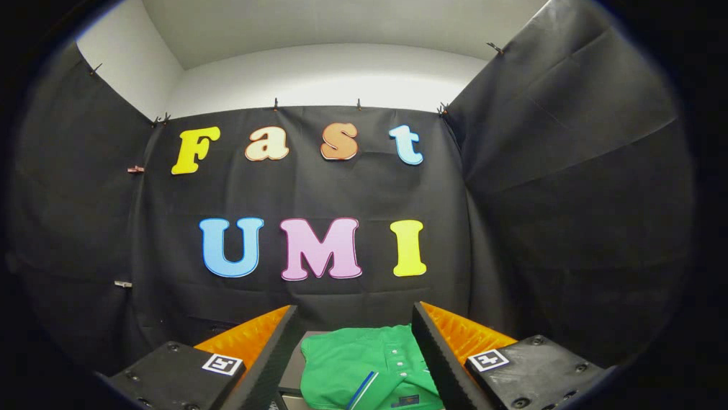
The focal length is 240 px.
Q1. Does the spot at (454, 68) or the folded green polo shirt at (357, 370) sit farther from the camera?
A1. the spot at (454, 68)

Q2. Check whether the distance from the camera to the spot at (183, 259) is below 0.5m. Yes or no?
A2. no

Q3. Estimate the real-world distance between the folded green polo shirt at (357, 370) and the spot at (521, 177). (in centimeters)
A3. roughly 88.1cm

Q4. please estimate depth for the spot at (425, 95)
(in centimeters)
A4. roughly 173.8cm

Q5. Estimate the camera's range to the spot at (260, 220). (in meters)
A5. roughly 1.007m

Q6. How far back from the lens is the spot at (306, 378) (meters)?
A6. roughly 0.301m

